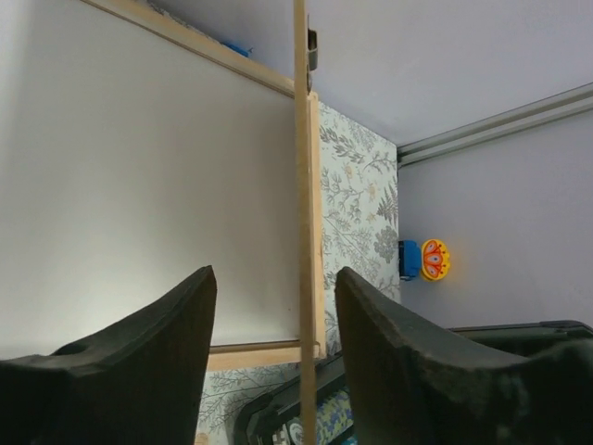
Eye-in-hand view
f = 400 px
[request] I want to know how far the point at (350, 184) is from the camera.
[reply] Around 58.4 cm.
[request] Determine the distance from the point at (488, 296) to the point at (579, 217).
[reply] Around 15.9 cm.
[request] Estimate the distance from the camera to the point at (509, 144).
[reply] Around 62.0 cm.
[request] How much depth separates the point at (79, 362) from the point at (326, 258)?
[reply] Around 46.4 cm.
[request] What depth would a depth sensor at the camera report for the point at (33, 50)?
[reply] Around 31.3 cm.
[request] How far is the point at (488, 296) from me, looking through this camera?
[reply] Around 60.7 cm.
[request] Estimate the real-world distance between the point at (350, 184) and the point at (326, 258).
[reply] Around 12.3 cm.
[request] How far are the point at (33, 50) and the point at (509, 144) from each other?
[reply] Around 61.6 cm.
